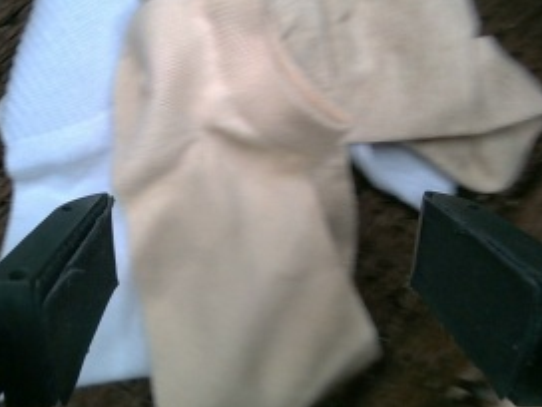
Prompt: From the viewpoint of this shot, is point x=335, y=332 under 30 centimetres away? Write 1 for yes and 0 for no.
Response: 1

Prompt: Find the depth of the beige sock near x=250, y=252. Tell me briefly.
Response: Roughly 15.9 centimetres from the viewpoint.

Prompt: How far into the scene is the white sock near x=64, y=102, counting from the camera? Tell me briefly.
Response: About 14.6 centimetres.

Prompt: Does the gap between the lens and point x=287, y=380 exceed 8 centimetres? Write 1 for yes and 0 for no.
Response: 1

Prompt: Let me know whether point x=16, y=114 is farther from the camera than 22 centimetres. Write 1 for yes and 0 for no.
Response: 0

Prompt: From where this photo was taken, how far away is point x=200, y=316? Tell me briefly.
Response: Depth: 15.0 centimetres.

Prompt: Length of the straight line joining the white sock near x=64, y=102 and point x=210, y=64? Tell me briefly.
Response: Around 5.4 centimetres.

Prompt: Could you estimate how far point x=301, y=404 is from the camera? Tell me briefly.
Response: Somewhere near 15.6 centimetres.

